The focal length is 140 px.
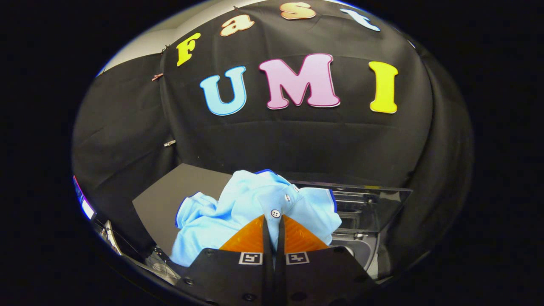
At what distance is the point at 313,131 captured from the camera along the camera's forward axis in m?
0.682

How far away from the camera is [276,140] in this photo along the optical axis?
2.567 feet

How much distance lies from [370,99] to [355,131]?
0.207 m

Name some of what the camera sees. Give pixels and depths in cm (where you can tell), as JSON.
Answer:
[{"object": "grey top-loading washing machine", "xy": [361, 250]}, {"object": "booth", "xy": [297, 144], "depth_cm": 75.4}]

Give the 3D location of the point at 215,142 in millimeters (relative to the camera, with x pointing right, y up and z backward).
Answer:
(-425, 137, -921)

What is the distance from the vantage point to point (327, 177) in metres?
0.809

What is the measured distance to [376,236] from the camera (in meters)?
0.276

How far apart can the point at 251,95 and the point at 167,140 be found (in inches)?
34.39

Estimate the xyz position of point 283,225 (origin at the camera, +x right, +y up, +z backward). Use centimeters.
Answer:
(0.8, -7.0, -11.4)

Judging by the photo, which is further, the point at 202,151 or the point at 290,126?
the point at 202,151

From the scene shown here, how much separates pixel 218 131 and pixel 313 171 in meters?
0.681

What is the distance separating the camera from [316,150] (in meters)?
0.738

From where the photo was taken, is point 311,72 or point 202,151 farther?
point 202,151

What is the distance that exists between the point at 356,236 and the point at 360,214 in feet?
0.275

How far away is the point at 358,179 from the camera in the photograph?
745 millimetres

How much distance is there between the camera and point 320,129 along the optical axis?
2.177 feet

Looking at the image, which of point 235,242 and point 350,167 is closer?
point 235,242

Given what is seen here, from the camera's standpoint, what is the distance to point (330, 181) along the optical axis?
32.16 inches
